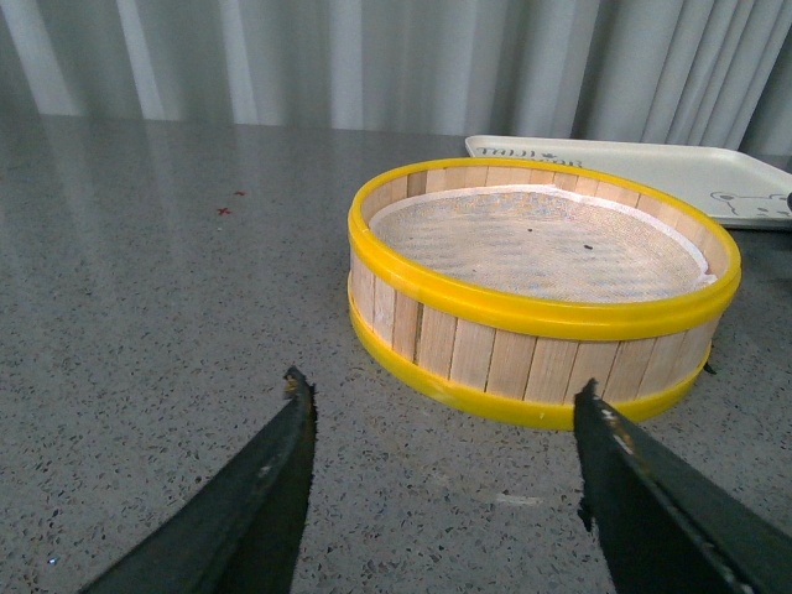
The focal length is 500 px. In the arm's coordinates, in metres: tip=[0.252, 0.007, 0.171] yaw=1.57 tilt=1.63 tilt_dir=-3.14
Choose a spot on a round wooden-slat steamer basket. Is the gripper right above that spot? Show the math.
Round wooden-slat steamer basket: at (501, 355)
Where the gripper would land: below the picture
Offset right in the picture ~ 0.039 m
Offset up in the picture ~ 0.102 m
Picture right, in the arm's axes = (cos(yaw), sin(yaw)) = (cos(1.57), sin(1.57)) = (0.001, 1.000)
Picture up, in the arm's axes = (-sin(yaw), cos(yaw)) = (-1.000, 0.001)
Move = offset right * picture right + offset up * picture up = 0.039 * (0.001, 1.000) + 0.102 * (-1.000, 0.001) = (-0.102, 0.039) m
Goal = tip + move = (0.252, 0.007) + (-0.102, 0.039) = (0.150, 0.046) m
Distance to move = sqrt((-0.102)**2 + 0.039**2) = 0.109 m
Lined up (within 0.02 m)? 0.109 >= 0.02, so no
